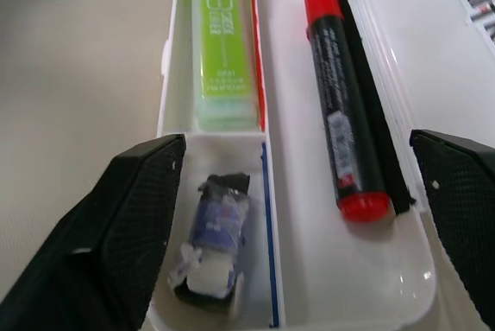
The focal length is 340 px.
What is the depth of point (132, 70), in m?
0.159
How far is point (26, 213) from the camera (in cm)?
12.3
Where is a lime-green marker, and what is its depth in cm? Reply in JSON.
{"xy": [225, 94], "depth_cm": 13.1}
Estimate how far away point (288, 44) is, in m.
0.168
